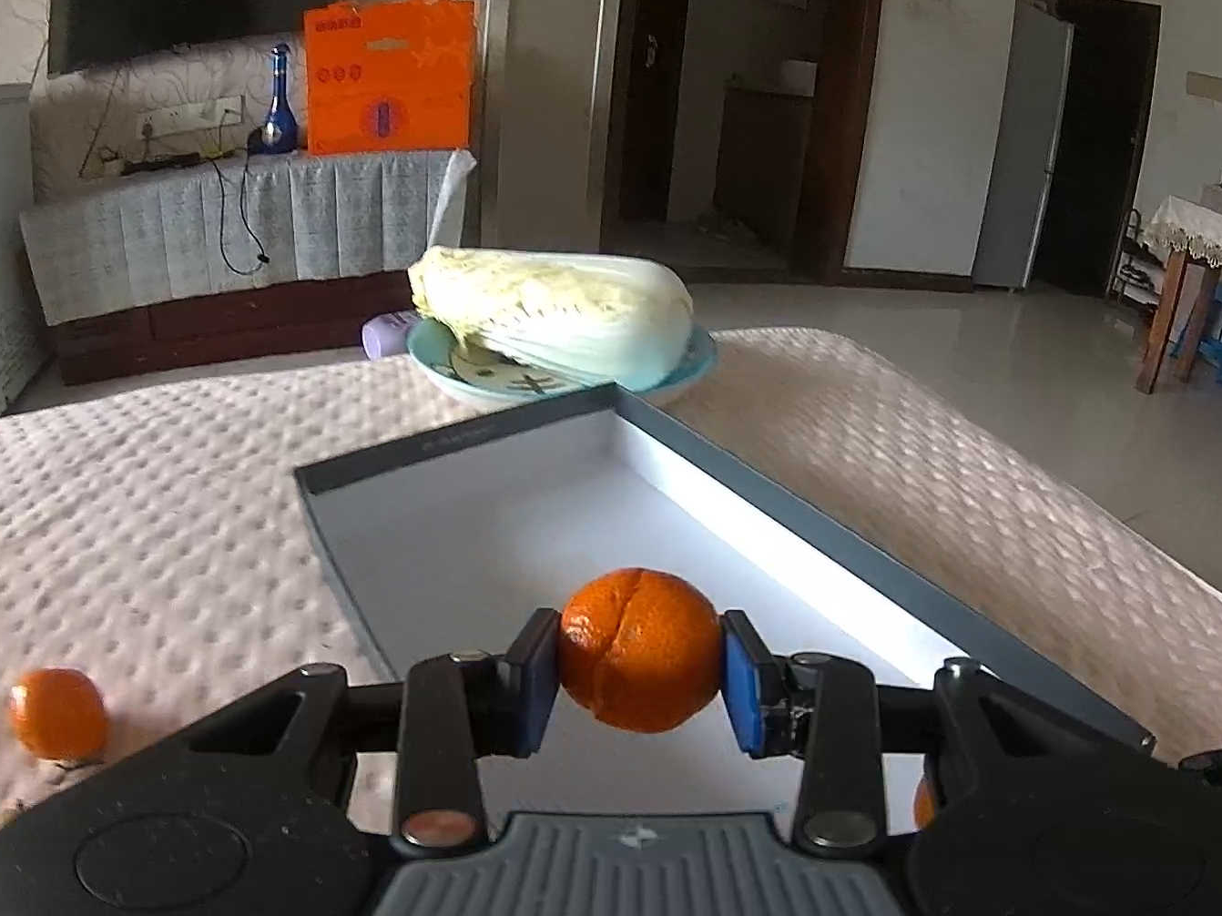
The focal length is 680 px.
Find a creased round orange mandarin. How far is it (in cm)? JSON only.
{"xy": [641, 663], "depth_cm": 13.2}
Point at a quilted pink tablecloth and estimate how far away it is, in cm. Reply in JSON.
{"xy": [144, 524], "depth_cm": 28.4}
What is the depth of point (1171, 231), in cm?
175.4
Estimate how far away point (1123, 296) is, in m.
3.281
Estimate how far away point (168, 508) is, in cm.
29.7
